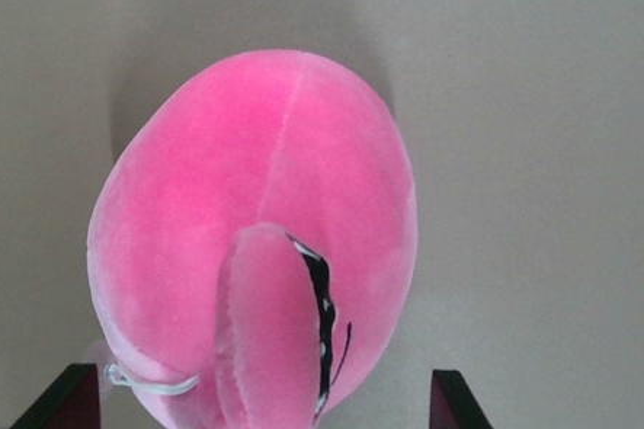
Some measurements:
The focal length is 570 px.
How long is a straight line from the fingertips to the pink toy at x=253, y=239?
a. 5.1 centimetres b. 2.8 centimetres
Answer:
a.
